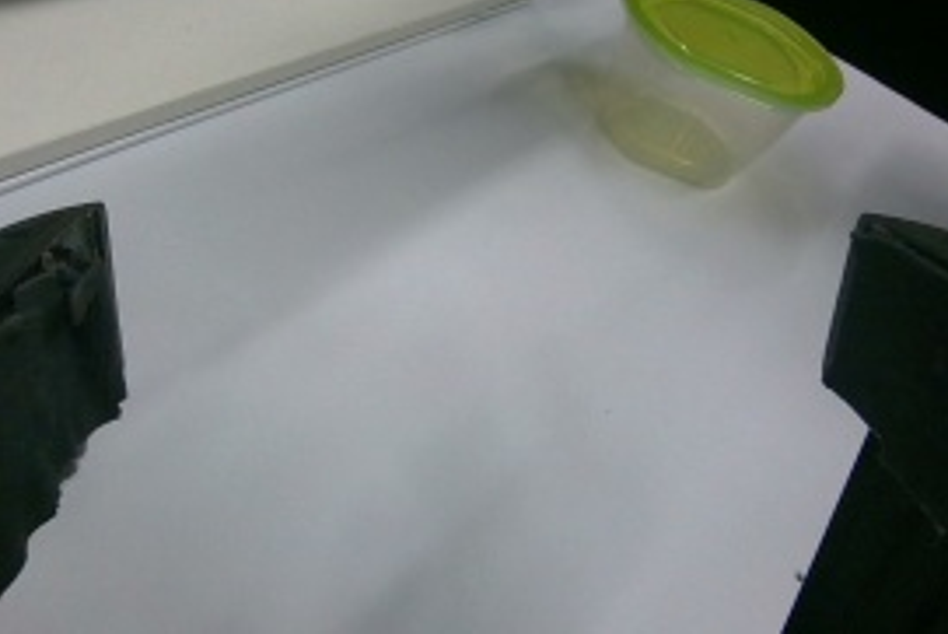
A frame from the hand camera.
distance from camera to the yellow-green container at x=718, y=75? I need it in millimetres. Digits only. 303
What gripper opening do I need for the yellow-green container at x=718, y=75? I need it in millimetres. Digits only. 80
